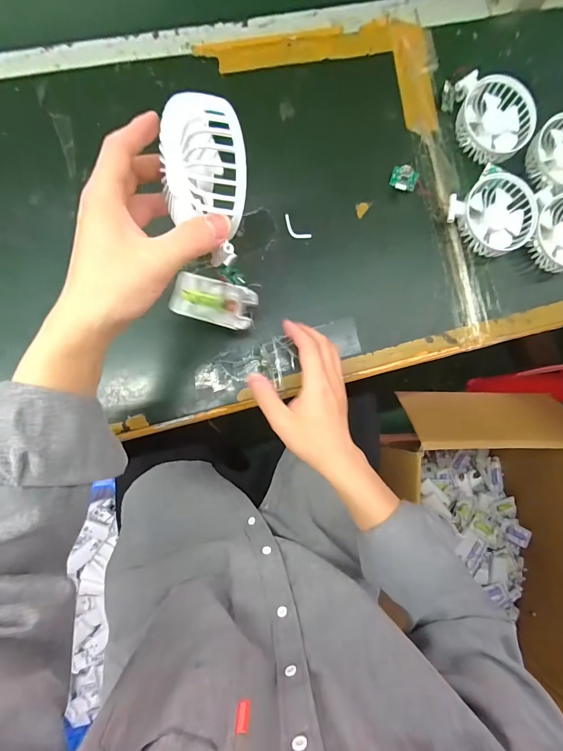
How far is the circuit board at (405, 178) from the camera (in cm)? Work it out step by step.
Edges: (389, 179), (418, 179)
Physical size ≈ 3.4 cm
Size in pixels = 418 - 389 = 29 px
Focal length ≈ 350 px
Distance = focal length × physical size / size in pixels = 350 × 3.4 / 29 = 41.0 cm
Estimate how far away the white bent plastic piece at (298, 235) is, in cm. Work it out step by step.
Edges: (284, 214), (311, 238)
Physical size ≈ 4.3 cm
Size in pixels = √((311 - 284)² + (238 - 214)²) = 36 px
Distance = focal length × physical size / size in pixels = 350 × 4.3 / 36 = 41.8 cm
